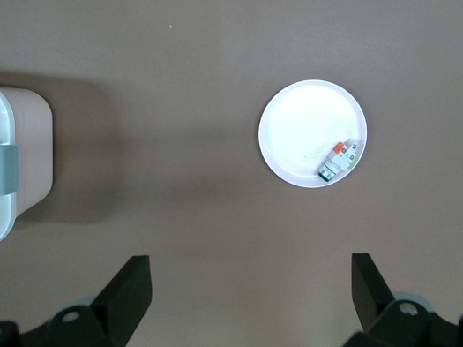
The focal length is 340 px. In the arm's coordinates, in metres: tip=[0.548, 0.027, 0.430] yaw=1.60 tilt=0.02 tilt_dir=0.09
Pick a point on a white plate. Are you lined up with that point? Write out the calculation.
White plate: at (313, 115)
Spot straight below the gripper: (264, 137)
Offset right in the picture ≈ 0.085 m
Offset up in the picture ≈ 0.038 m
Picture right, in the arm's axes = (cos(yaw), sin(yaw)) = (cos(1.60), sin(1.60)) = (-0.029, 1.000)
Picture up, in the arm's axes = (-sin(yaw), cos(yaw)) = (-1.000, -0.029)
Move = offset right × picture right + offset up × picture up = 0.085 × (-0.029, 1.000) + 0.038 × (-1.000, -0.029) = (-0.040, 0.084) m
Goal = tip + move = (0.548, 0.027) + (-0.040, 0.084) = (0.508, 0.111) m
Distance to move = √((-0.040)² + 0.084²) = 0.093 m
Lined up (within 0.02 m)? 0.093 ≥ 0.02, so no
